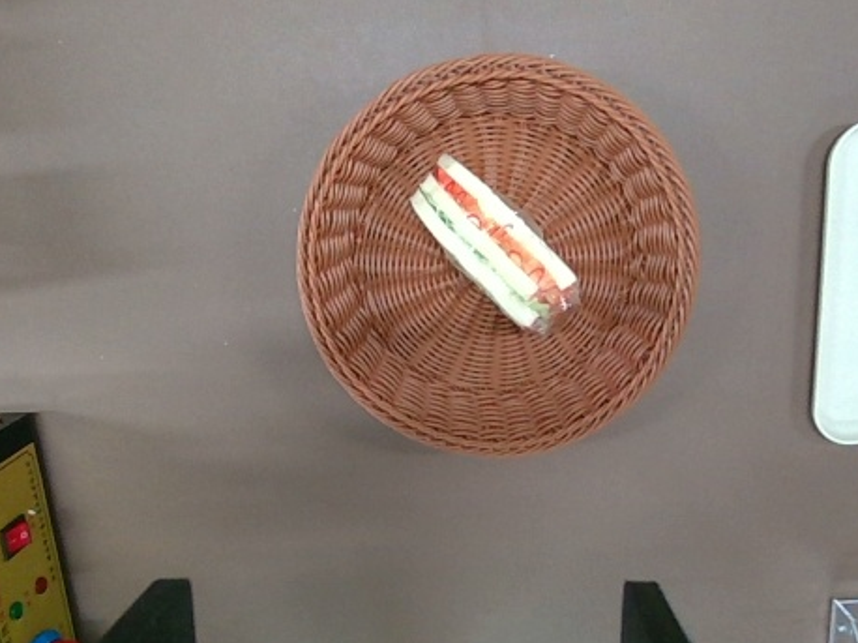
The left-right offset of the basket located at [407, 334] with respect to the end effector is 1.3 inches to the left.
The fingertips would draw even with the basket after a forward move of 16.8 inches.
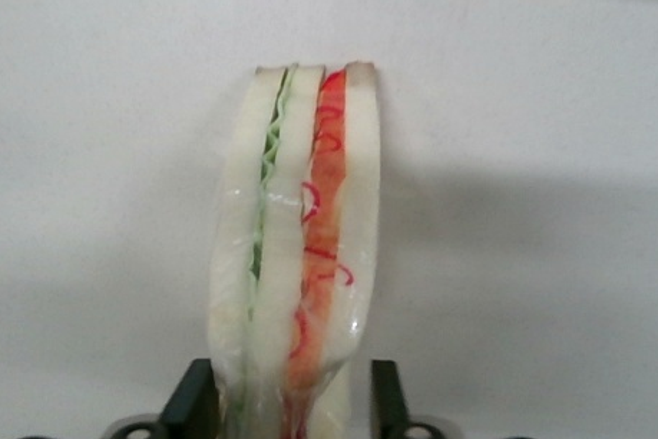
The left-right offset of the tray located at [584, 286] with respect to the end effector is 4.6 inches to the right.
The fingertips would draw even with the tray after a forward move of 2.8 inches.
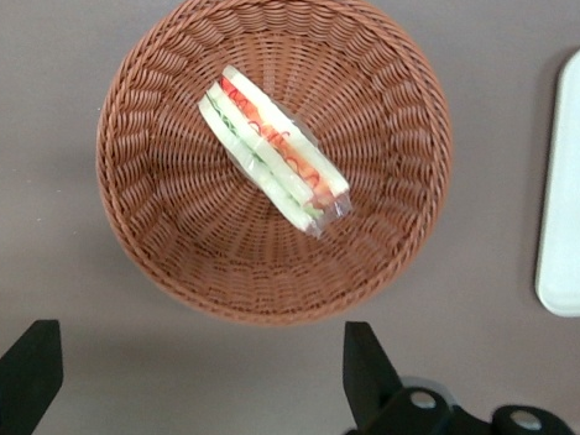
The left-right offset of the basket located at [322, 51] with respect to the end effector is 3.2 inches to the right.
The fingertips would draw even with the basket after a forward move of 10.7 inches.
